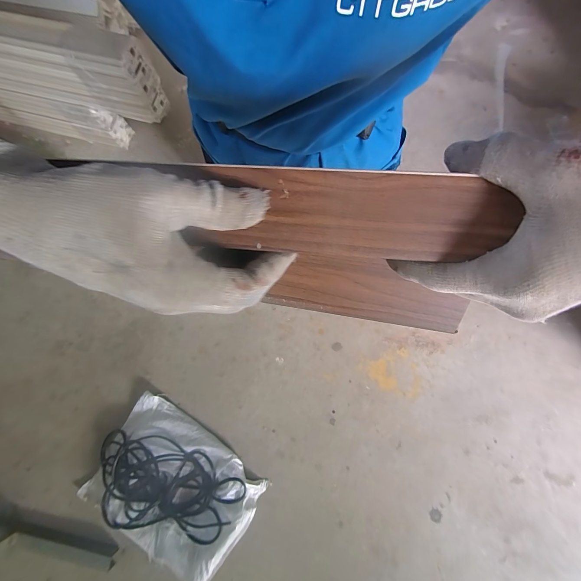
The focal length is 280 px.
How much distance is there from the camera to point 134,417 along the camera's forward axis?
1082 millimetres

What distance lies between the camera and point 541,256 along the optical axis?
0.14m

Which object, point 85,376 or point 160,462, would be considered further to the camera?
point 85,376

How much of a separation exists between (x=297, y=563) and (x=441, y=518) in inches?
20.12

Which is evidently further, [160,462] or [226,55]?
[160,462]

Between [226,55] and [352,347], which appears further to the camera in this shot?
[352,347]

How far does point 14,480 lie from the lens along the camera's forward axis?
1.03 metres

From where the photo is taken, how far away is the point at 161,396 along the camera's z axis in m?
1.10

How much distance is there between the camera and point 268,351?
1147mm

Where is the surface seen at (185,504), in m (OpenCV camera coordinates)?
(-0.376, 0.766, 0.999)

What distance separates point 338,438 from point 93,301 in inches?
46.42

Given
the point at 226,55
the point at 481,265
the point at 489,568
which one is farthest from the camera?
the point at 489,568

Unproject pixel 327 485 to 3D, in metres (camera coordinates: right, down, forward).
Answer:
(0.132, 0.705, 1.010)

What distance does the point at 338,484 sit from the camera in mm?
1009

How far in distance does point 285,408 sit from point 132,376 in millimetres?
629

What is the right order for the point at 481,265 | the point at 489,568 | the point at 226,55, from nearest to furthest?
the point at 481,265 → the point at 226,55 → the point at 489,568

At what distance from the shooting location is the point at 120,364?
1140mm

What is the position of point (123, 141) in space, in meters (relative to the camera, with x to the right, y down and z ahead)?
(-0.778, -0.691, 1.301)

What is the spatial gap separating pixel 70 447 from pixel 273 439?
769 millimetres

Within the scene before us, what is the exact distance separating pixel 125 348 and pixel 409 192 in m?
1.29

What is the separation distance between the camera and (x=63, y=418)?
1.08m

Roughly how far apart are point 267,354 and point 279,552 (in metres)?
0.66

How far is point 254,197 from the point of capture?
0.526 feet
